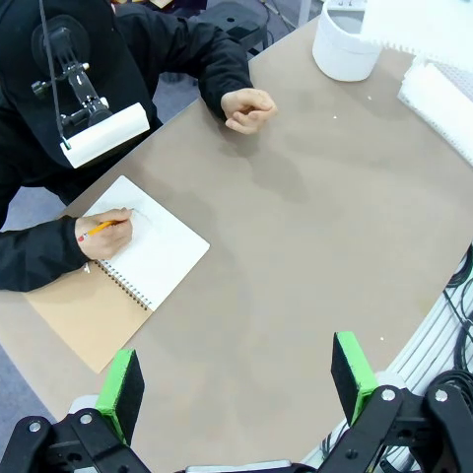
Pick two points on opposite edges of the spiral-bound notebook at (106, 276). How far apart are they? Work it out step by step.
Actual size ≈ 28.1 cm
Opposite edges: (57, 332), (166, 210)
Apparent size = sqrt((166 - 57)^2 + (332 - 210)^2) = 164 px
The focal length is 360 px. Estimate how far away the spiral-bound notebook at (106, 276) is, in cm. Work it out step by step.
Depth = focal length * actual size / apparent size = 360 * 28.1 / 164 = 61.7 cm
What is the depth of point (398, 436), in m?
0.08
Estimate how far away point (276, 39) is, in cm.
181.5
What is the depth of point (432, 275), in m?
0.56
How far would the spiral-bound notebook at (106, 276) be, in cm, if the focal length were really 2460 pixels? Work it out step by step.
Depth = focal length * actual size / apparent size = 2460 * 28.1 / 164 = 421.5 cm
